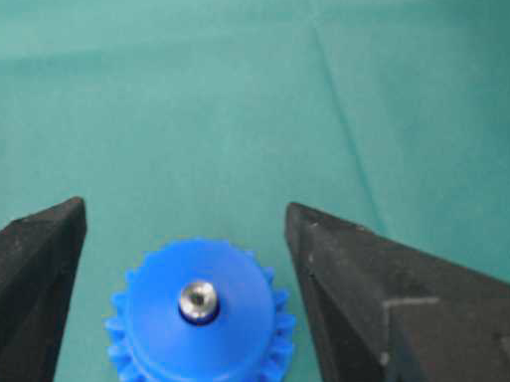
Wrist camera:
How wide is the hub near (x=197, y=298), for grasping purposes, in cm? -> It's about 1.2 centimeters across.
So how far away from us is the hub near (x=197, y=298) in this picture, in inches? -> The hub near (x=197, y=298) sits about 8.0 inches away.
